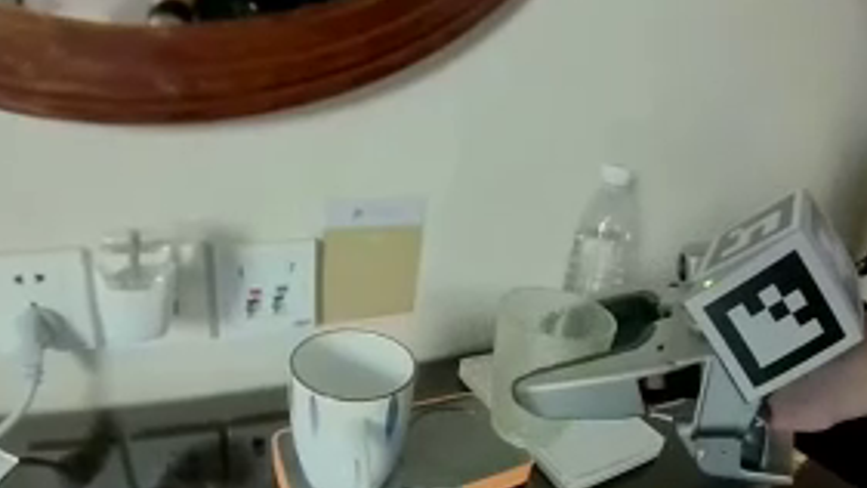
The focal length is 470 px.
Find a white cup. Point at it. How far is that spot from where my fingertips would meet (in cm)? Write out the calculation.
Where the fingertips would meet: at (429, 470), depth: about 11.0 cm
White cup: at (347, 375), depth: about 30.6 cm
Forward = object depth - fingertip depth = 30.6 - 11.0 = 19.6 cm
Right of the fingertips: about -4.2 cm
Down from the fingertips: about 2.7 cm
Distance = sqrt(forward^2 + right^2 + down^2) = sqrt(19.6^2 + (-4.2)^2 + 2.7^2) = 20.2 cm
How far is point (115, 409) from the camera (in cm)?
36.5
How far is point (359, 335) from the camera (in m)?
0.32
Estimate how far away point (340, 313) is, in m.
0.44
